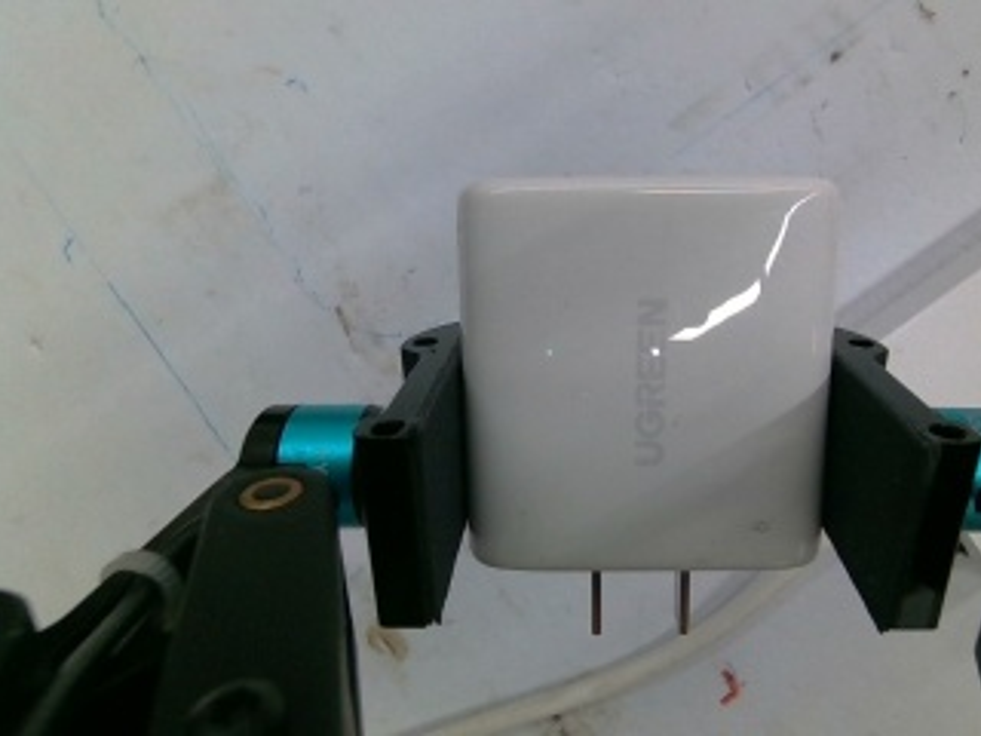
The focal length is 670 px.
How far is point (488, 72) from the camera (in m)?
0.214
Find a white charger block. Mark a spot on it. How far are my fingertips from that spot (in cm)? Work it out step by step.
Where the fingertips would meet: at (636, 380), depth: about 11.2 cm
White charger block: at (645, 283), depth: about 8.9 cm
Ahead = object depth - fingertip depth = 8.9 - 11.2 = -2.3 cm
Right of the fingertips: about -0.1 cm
Down from the fingertips: about -1.3 cm
Total distance = sqrt(ahead^2 + right^2 + down^2) = sqrt((-2.3)^2 + (-0.1)^2 + (-1.3)^2) = 2.6 cm
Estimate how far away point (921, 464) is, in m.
0.072
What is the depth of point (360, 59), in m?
0.214
